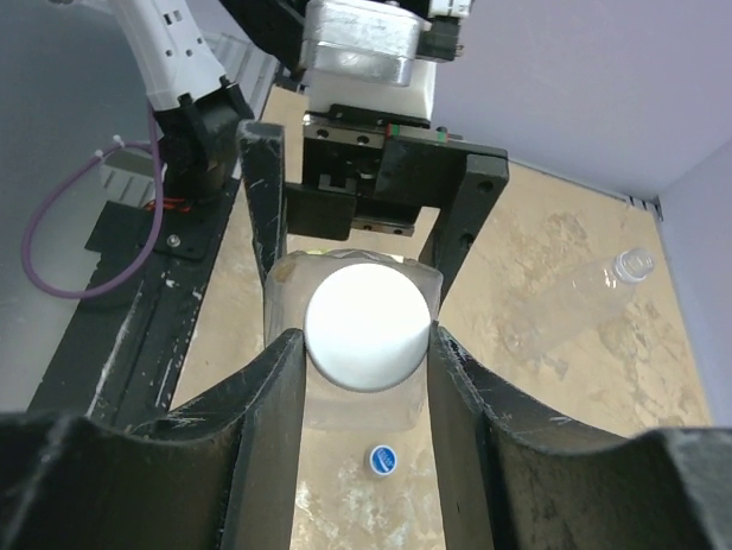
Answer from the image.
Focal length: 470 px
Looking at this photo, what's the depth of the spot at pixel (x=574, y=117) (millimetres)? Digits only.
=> 764
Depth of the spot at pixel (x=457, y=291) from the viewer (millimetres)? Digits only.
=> 614
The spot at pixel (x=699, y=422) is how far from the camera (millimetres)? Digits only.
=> 634
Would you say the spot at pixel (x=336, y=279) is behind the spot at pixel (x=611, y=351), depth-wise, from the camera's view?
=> no
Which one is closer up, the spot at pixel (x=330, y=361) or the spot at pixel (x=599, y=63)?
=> spot at pixel (x=330, y=361)
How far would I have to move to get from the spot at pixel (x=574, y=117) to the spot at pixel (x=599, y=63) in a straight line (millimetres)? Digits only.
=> 96
